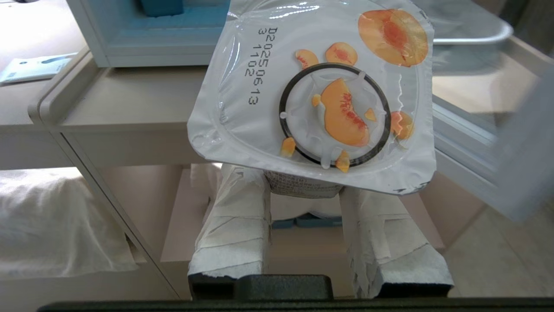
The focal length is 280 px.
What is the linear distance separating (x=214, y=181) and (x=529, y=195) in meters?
0.616

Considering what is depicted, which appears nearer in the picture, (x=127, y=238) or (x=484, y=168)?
(x=484, y=168)

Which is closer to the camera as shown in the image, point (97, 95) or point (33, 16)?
point (97, 95)

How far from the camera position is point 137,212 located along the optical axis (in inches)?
25.91

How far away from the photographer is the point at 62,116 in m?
0.422

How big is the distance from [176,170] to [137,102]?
50.1cm

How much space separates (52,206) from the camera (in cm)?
70.5

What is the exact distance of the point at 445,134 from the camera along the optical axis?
295 millimetres

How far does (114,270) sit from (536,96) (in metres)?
0.919

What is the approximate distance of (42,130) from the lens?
0.416 m

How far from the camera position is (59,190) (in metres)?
0.692

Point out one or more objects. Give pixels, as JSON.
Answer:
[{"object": "small white yogurt cup", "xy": [311, 95]}]

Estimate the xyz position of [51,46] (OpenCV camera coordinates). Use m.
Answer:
(-0.476, -0.231, 0.588)

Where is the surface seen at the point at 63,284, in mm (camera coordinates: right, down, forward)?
(-624, 372, 814)

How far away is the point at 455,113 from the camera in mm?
304

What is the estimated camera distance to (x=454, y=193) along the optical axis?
2.420 feet

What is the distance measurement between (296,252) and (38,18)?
0.898 meters

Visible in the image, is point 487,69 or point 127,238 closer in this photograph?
point 487,69
